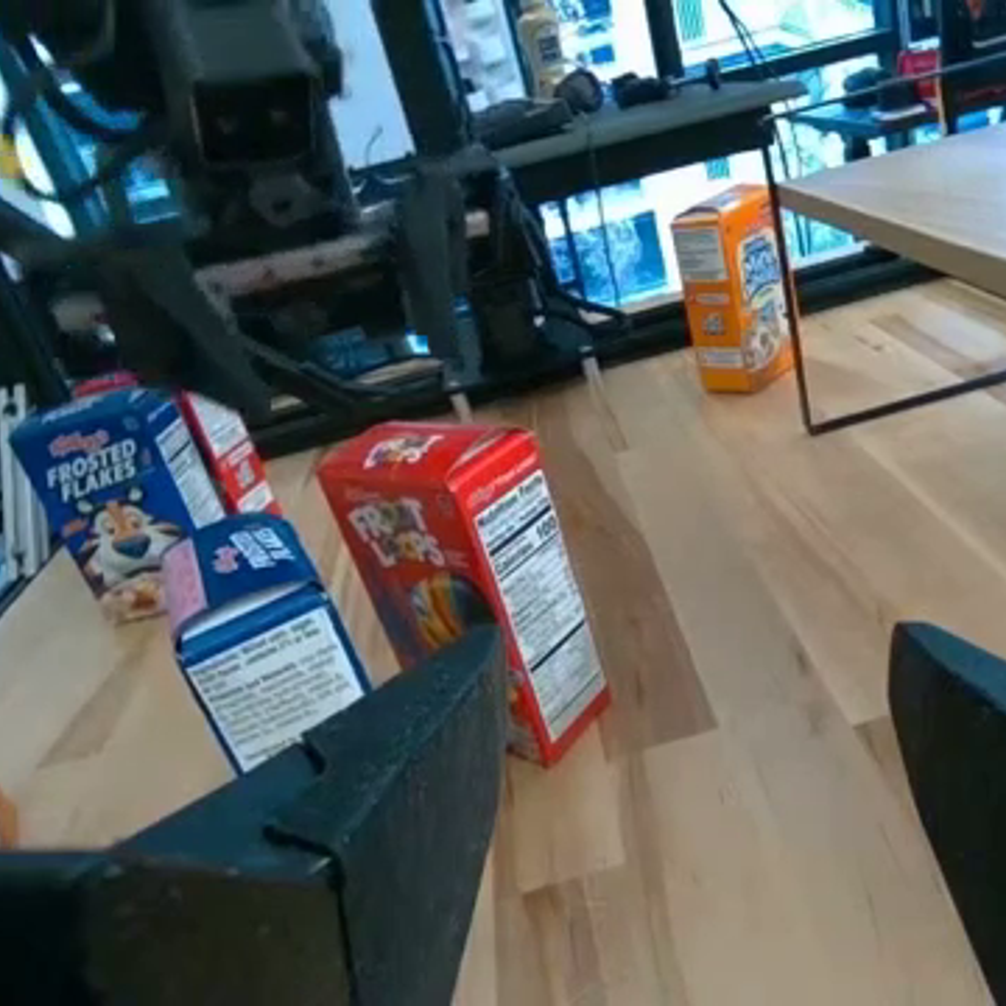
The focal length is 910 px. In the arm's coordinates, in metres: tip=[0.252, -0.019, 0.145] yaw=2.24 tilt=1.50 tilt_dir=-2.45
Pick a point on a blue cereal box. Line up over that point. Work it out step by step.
Blue cereal box: at (266, 660)
Going straight down, the gripper lands: below the image
Offset right in the image ≈ -0.117 m
Offset up in the image ≈ 0.105 m
Image right, in the arm's axes = (cos(yaw), sin(yaw)) = (cos(2.24), sin(2.24)) = (-0.620, 0.784)
Image up, in the arm's axes = (-sin(yaw), cos(yaw)) = (-0.784, -0.620)
Move = offset right * image right + offset up * image up = -0.117 * (-0.620, 0.784) + 0.105 * (-0.784, -0.620) = (-0.010, -0.157) m
New position = tip + move = (0.252, -0.019) + (-0.010, -0.157) = (0.242, -0.176) m
Distance to move = sqrt((-0.010)^2 + (-0.157)^2) = 0.157 m
Already lined up (within 0.02 m)? 0.157 >= 0.02, so no
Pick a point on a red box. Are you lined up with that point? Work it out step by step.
Red box: at (434, 490)
Going straight down, the gripper lands: below the image
Offset right in the image ≈ -0.081 m
Offset up in the image ≈ 0.173 m
Image right, in the arm's axes = (cos(yaw), sin(yaw)) = (cos(2.24), sin(2.24)) = (-0.620, 0.784)
Image up, in the arm's axes = (-sin(yaw), cos(yaw)) = (-0.784, -0.620)
Move = offset right * image right + offset up * image up = -0.081 * (-0.620, 0.784) + 0.173 * (-0.784, -0.620) = (-0.085, -0.171) m
New position = tip + move = (0.252, -0.019) + (-0.085, -0.171) = (0.167, -0.190) m
Distance to move = sqrt((-0.085)^2 + (-0.171)^2) = 0.191 m
Lined up (within 0.02 m)? 0.191 >= 0.02, so no
